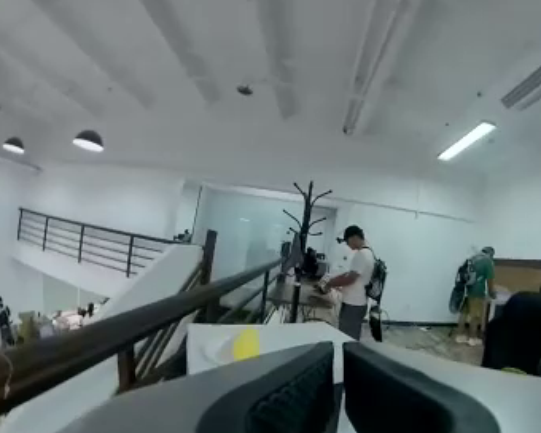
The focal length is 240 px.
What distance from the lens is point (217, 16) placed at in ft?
7.983

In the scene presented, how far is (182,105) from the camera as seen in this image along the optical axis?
4.708 meters

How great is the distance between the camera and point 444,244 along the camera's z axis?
364.6 centimetres

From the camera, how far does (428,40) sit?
1.793 metres

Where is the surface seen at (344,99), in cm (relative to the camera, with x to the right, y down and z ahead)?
(106.5, -183.6, 340.0)

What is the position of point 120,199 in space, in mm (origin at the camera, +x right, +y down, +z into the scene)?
(-3107, -351, 4859)

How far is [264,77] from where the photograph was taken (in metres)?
3.402

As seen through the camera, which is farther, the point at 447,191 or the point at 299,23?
the point at 447,191

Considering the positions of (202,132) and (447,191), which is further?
(202,132)

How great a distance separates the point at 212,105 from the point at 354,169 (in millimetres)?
3003

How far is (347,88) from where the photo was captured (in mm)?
3132

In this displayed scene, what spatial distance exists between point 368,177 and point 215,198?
12.012 ft

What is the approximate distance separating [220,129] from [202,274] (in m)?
2.674

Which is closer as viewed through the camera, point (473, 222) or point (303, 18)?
point (303, 18)

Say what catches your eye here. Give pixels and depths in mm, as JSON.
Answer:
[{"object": "corn cob", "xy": [245, 341], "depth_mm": 466}]

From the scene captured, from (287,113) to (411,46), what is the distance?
8.221ft

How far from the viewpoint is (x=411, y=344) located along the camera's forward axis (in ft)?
9.273

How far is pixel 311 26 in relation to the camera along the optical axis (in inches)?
89.16
